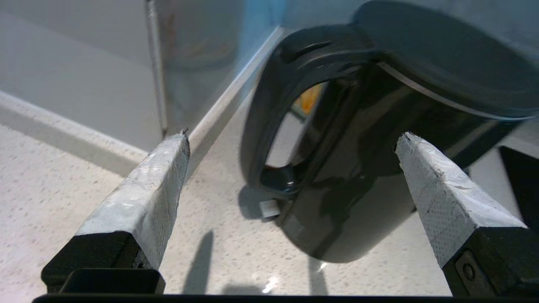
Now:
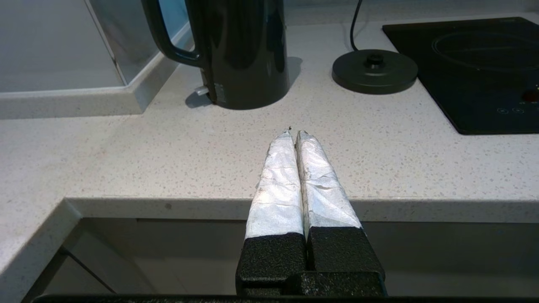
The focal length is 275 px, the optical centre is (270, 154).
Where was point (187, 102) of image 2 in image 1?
[240, 198]
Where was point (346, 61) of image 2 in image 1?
hidden
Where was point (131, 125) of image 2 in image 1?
hidden
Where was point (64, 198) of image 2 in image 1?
out of view
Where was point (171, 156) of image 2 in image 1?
out of view
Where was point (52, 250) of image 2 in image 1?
out of view
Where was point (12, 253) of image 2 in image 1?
out of view
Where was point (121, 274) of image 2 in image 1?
out of view
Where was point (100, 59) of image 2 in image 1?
[145, 123]
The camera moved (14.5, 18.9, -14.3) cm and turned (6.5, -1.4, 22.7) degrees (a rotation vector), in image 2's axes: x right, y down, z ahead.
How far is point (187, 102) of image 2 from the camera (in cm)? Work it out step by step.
Same point in image 1: (240, 198)
Lens distortion: small
Without the rotation = (240, 198) rotated by (-6.5, 1.4, -22.7) degrees = (272, 237)
Parallax in y = 237 - 102 = 135 px
Pixels from centre = 237 - 154 = 83 px
Depth = (focal length × move down - pixels from centre × move ahead) / parallax = (275 × 18.9 - 83 × (-14.3)) / 135 = (5197.5 - (-1186.9)) / 135 = 6384.4 / 135 = 47.3 cm
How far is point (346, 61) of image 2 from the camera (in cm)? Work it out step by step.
Same point in image 1: hidden, so can't triangulate
Depth by eye ≈ 47.9 cm
